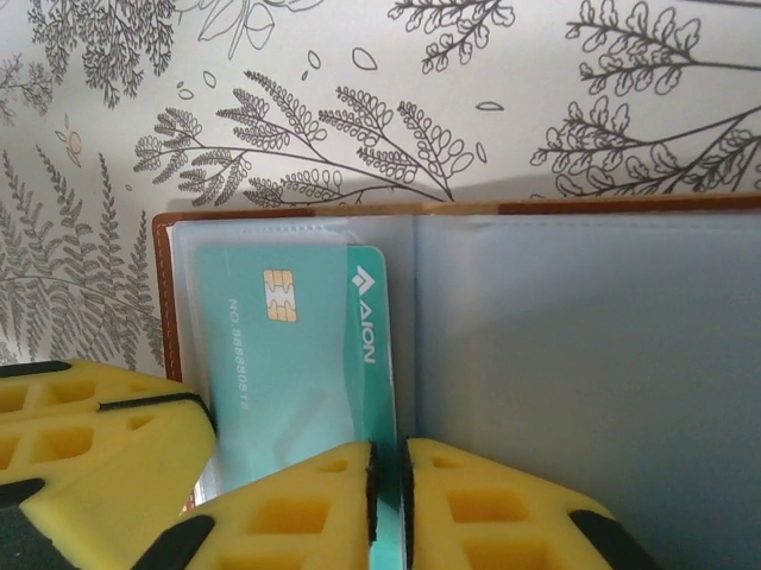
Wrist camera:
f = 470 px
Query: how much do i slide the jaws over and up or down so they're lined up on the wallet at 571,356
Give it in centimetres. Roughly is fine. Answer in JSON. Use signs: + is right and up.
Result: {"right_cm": 3, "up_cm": 3}
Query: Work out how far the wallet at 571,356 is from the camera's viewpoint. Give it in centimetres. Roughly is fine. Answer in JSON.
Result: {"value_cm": 7}
